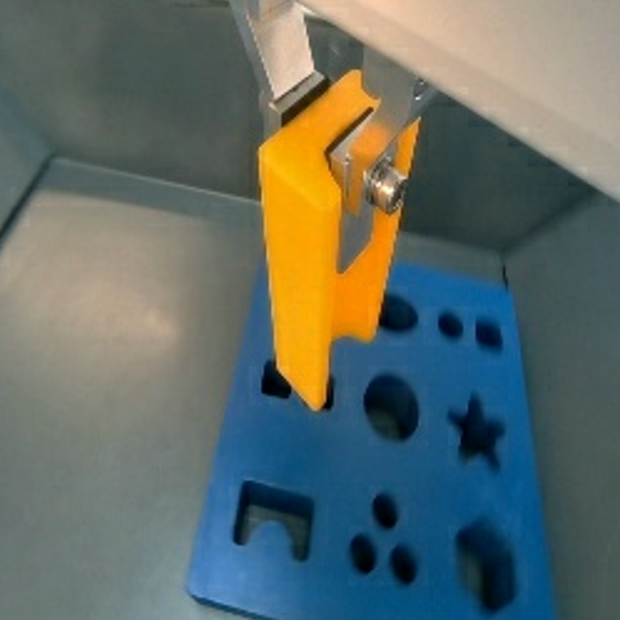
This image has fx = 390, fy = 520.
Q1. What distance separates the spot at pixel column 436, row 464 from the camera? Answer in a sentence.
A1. The range from the camera to the spot at pixel column 436, row 464 is 28.1 cm.

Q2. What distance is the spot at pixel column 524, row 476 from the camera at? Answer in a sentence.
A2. The spot at pixel column 524, row 476 is at a depth of 28.3 cm.

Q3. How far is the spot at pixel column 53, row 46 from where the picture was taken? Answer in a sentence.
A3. The spot at pixel column 53, row 46 appears at a camera distance of 37.5 cm.

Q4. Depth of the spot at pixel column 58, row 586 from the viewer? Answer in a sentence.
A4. The estimated depth of the spot at pixel column 58, row 586 from the camera is 27.1 cm.

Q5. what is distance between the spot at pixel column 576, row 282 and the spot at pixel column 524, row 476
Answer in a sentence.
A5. The Euclidean distance from the spot at pixel column 576, row 282 to the spot at pixel column 524, row 476 measures 15.9 cm.

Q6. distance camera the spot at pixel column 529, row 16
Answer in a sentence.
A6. From the viewpoint of this photo, the spot at pixel column 529, row 16 is 6.2 cm away.

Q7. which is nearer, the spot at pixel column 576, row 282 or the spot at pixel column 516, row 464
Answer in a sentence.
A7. In this photo, of the spot at pixel column 576, row 282 and the spot at pixel column 516, row 464, the one closer to the camera is the spot at pixel column 516, row 464.

